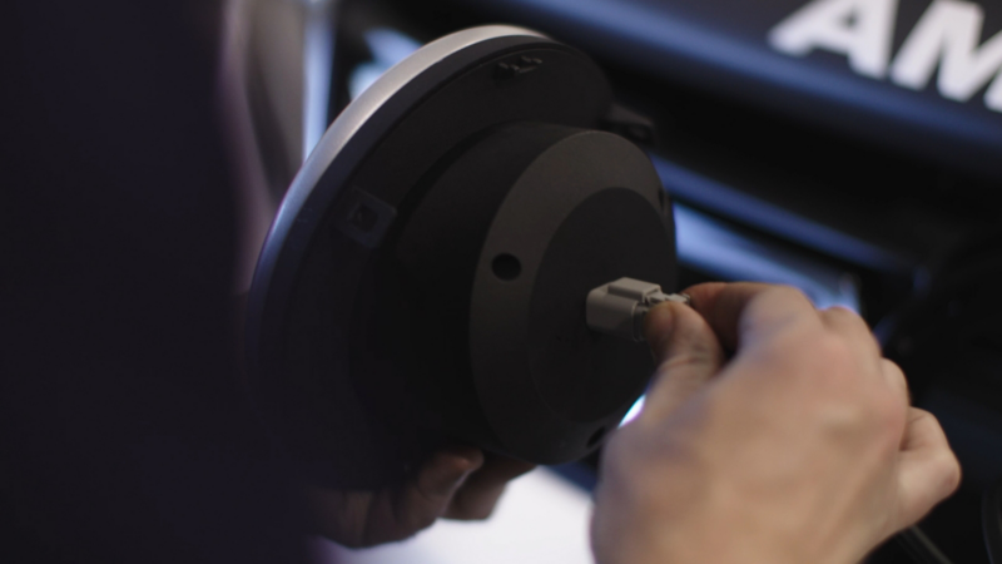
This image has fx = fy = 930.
depth order the black circular hub vs the spot at [29, 374] - farther = the black circular hub
depth order the spot at [49, 471] vs the spot at [569, 409] - farther = the spot at [569, 409]
the black circular hub at [459, 265] to the gray plug connector at [625, 306] straight line = 53 mm
the gray plug connector at [625, 306] camera distance = 287 mm
the spot at [142, 233] z-depth = 253 mm
